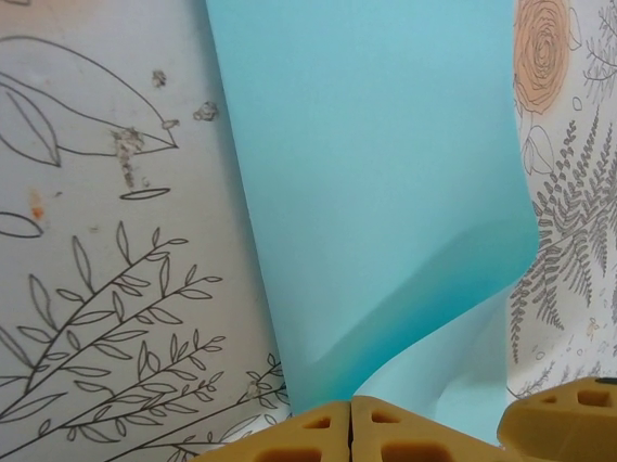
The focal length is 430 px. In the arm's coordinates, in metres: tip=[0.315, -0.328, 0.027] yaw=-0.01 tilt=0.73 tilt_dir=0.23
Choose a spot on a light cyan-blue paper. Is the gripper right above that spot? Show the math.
Light cyan-blue paper: at (372, 107)
Spot straight below the gripper: (308, 388)
Offset right in the picture ~ 0.021 m
Offset up in the picture ~ 0.066 m
Picture right, in the arm's axes = (cos(yaw), sin(yaw)) = (cos(-0.01), sin(-0.01)) = (1.000, -0.010)
Picture up, in the arm's axes = (-sin(yaw), cos(yaw)) = (0.010, 1.000)
Move = offset right * picture right + offset up * picture up = 0.021 * (1.000, -0.010) + 0.066 * (0.010, 1.000) = (0.022, 0.066) m
Goal = tip + move = (0.315, -0.328) + (0.022, 0.066) = (0.337, -0.262) m
Distance to move = sqrt(0.022**2 + 0.066**2) = 0.070 m
Lined up (within 0.02 m)? 0.070 >= 0.02, so no
